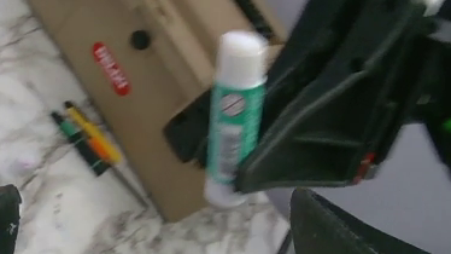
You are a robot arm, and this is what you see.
how far left or right do the fingers have to go to be in line with the glue stick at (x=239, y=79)
[centimeters]
right: 3.2 centimeters

fingertips to the glue stick, forward component along the approach axis only? [centimeters]
5.7 centimeters

